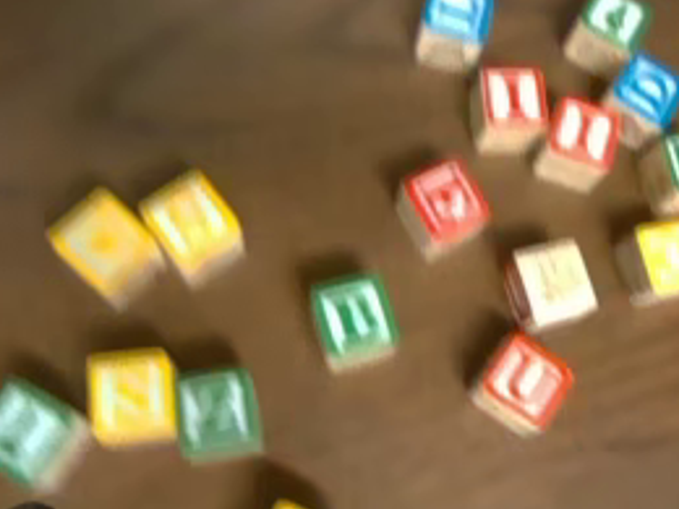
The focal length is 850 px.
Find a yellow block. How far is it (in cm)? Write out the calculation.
Position in the image: (129, 374)
Endpoints: (129, 350), (135, 441)
Span in the image = sqrt((135 - 129)^2 + (441 - 350)^2) = 91 px
Real span: about 3.5 cm
Depth = focal length * real span / span in the image = 850 * 3.5 / 91 = 32.7 cm
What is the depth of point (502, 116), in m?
0.394
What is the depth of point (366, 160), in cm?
40.7
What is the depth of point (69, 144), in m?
0.381
